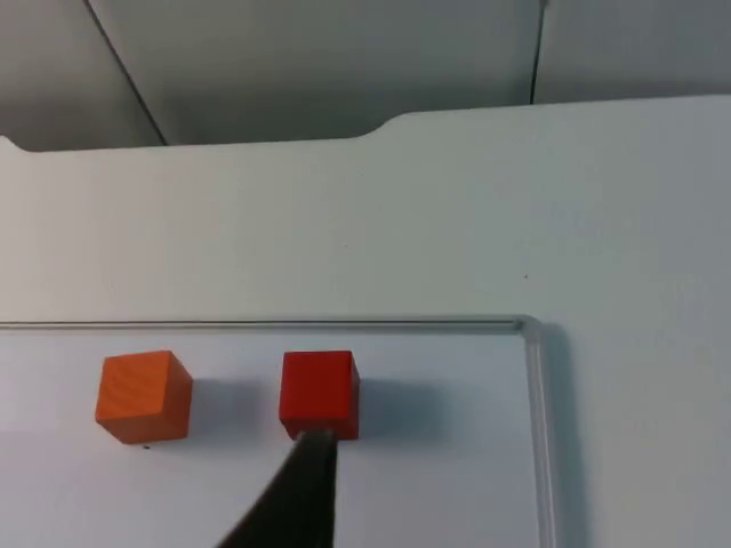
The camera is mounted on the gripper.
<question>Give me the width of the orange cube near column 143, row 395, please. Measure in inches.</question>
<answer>About 2.7 inches.</answer>
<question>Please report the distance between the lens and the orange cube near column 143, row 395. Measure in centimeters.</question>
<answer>About 48.8 centimeters.</answer>
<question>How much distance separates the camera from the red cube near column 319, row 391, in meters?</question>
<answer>About 0.474 meters.</answer>
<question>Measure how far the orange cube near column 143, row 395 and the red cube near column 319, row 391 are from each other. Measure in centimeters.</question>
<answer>About 12.4 centimeters.</answer>
